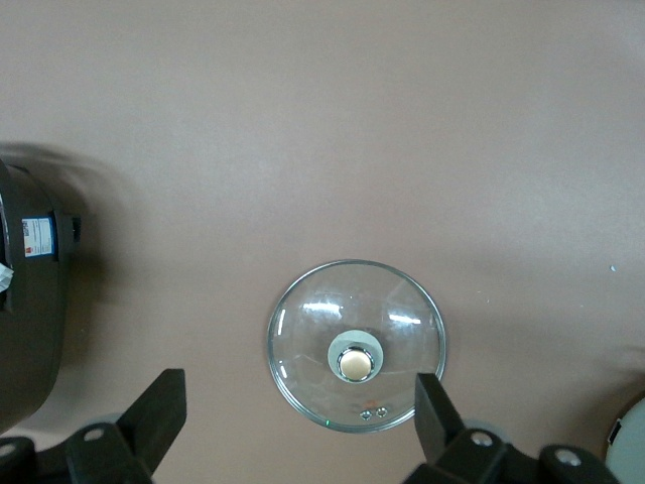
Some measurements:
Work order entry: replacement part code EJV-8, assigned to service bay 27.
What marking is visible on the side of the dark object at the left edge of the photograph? A white label with a blue border
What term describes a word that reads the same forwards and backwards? Such a word is called a palindrome.
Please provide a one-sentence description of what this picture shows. A round, transparent lid with a central knob rests on a plain beige surface, with a dark object bearing a label at the left, part of a pale green object at the lower right, and black gripper parts along the bottom edge.
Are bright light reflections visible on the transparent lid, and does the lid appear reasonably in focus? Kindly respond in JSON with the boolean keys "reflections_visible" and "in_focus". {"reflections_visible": true, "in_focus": true}
Where does the point at column 29, row 303 sit laterally compared with the fingertips, in mm? A rough figure will do. Left: 329 mm
From where this photo was taken, how far away is the point at column 29, row 303, in mm? A rough figure will do. 443 mm
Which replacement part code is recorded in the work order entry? EJV-8
